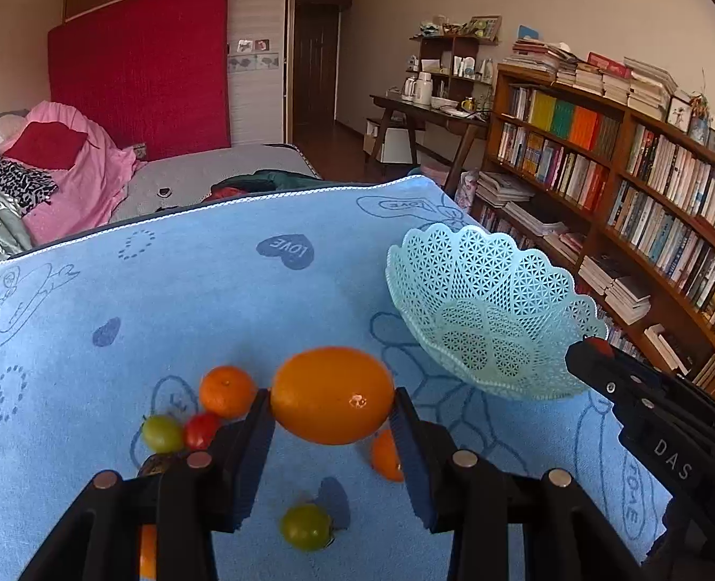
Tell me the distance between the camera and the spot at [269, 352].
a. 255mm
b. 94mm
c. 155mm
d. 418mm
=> a.
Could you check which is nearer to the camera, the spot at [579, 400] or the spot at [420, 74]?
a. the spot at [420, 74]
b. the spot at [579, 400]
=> b.
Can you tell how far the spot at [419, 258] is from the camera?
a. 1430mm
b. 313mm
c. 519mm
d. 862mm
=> b.
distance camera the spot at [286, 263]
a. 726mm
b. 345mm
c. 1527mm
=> b.
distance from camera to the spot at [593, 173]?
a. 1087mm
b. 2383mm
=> a.
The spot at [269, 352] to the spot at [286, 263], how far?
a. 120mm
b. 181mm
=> a.
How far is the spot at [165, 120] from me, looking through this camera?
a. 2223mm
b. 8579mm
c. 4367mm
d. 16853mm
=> a.
